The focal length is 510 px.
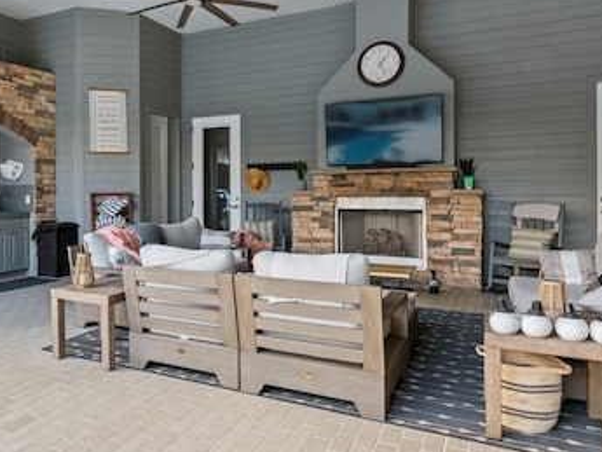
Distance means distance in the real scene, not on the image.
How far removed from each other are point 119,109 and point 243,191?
7.65ft

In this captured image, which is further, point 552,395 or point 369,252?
point 369,252

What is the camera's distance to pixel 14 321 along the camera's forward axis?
14.4 feet

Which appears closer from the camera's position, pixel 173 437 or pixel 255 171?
pixel 173 437

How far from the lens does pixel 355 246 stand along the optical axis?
23.6 feet

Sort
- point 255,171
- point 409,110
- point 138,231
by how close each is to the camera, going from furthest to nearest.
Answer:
point 255,171 → point 409,110 → point 138,231

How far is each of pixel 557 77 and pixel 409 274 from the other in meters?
3.23

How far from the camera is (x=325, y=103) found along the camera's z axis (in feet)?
22.9

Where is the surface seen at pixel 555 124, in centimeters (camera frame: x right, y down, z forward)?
(300, -124, 659)

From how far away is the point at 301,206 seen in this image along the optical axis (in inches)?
277

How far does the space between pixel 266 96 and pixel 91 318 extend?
4746 mm

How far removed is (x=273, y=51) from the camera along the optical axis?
7.76 meters

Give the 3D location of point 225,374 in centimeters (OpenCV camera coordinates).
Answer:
(-48, 90, 312)

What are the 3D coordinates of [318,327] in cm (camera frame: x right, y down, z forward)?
(8, 55, 289)

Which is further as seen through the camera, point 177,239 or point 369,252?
point 369,252

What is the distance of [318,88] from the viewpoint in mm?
7544

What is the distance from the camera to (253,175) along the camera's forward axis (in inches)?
310

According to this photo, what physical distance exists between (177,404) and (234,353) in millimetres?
442

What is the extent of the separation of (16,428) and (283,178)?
5802mm

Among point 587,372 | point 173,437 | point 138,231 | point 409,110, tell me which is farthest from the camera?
point 409,110

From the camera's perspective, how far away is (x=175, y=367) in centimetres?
344

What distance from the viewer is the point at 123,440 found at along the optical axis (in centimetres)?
243

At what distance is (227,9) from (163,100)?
5.71ft
